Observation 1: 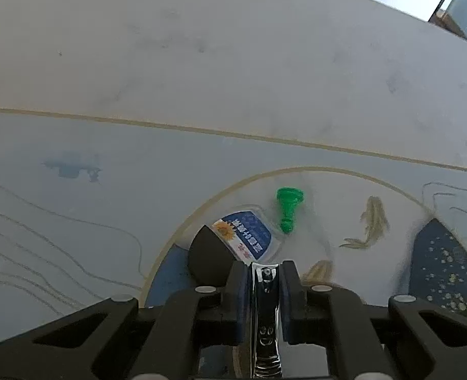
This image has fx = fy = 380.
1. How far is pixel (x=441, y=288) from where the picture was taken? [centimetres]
22
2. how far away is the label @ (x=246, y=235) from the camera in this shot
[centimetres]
19
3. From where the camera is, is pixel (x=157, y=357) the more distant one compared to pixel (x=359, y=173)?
No.
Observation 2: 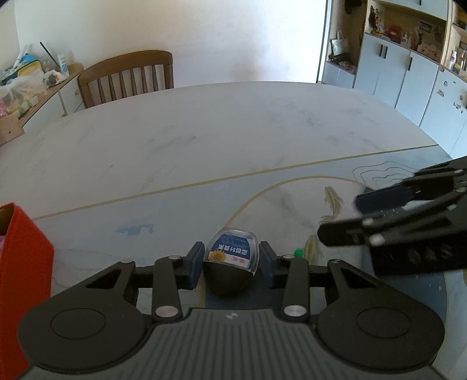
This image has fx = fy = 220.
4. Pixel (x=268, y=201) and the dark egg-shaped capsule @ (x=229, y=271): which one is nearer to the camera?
dark egg-shaped capsule @ (x=229, y=271)
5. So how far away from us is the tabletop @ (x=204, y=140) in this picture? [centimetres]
28
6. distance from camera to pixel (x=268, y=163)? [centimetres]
25
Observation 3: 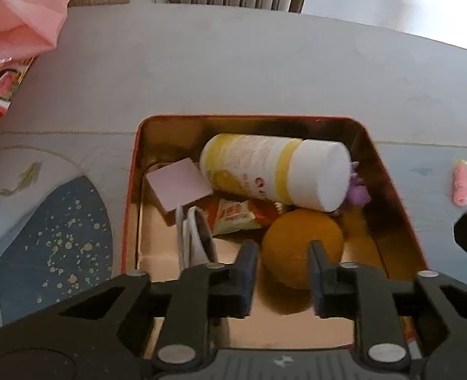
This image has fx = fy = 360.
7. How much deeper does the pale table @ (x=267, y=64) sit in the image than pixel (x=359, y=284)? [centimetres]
35
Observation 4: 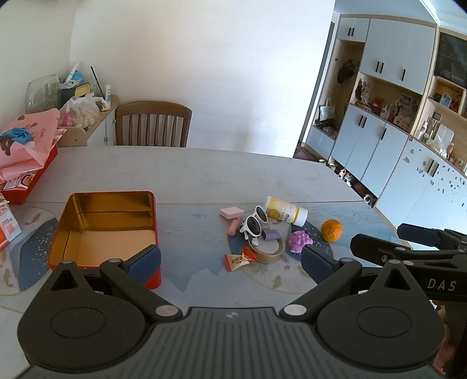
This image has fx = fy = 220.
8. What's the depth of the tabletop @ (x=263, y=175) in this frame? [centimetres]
69
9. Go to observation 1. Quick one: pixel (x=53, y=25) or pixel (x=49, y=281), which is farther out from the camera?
pixel (x=53, y=25)
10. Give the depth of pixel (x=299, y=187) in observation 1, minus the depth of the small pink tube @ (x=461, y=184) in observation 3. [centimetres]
-8
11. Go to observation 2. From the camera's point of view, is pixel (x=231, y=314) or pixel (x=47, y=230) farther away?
pixel (x=47, y=230)
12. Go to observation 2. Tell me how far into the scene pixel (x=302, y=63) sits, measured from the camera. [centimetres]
105
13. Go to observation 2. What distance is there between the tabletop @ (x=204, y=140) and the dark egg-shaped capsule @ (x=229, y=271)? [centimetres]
19
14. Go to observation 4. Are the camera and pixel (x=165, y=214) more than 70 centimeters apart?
No.
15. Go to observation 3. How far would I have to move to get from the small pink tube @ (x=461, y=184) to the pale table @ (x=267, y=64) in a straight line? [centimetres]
28
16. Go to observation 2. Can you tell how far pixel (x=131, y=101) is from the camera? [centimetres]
38
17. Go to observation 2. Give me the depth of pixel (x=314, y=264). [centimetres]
16
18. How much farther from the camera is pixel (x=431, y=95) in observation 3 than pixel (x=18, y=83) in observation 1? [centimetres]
20
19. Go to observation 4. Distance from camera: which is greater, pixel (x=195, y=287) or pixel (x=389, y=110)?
pixel (x=389, y=110)
